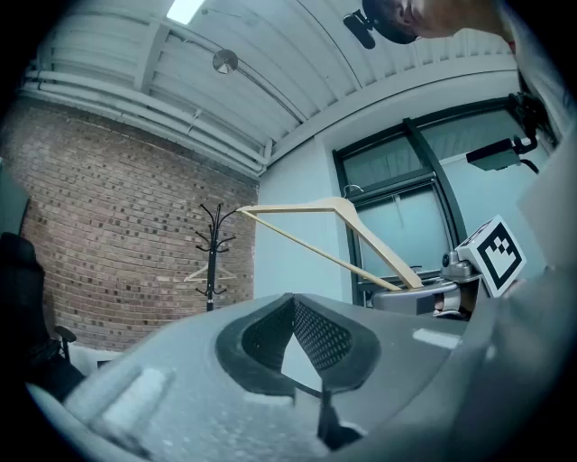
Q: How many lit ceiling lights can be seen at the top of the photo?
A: There is one lit ceiling light.
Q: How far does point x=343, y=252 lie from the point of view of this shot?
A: Approximately 105.5 cm
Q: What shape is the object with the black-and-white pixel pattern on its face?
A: It is shaped like a cube.
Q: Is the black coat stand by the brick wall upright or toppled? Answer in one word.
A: Upright
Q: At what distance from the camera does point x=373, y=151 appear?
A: Approximately 121.3 cm
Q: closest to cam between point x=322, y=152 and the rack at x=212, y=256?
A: The rack at x=212, y=256
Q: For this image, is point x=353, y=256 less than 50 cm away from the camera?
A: No
